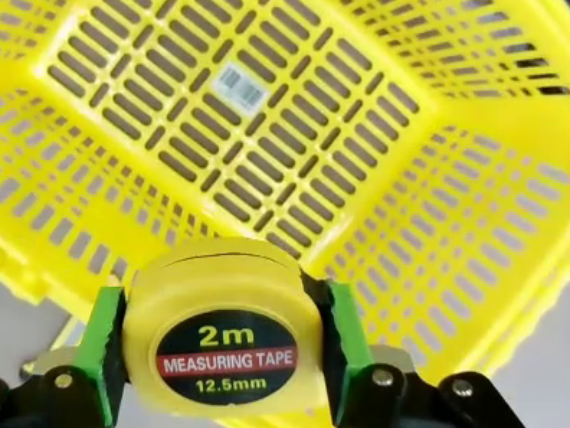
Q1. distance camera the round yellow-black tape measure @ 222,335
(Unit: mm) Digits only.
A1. 122

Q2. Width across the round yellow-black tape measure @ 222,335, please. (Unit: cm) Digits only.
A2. 4.9

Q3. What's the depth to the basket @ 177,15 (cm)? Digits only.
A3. 37.7

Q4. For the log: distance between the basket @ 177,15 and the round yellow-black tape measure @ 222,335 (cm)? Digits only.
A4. 29.5

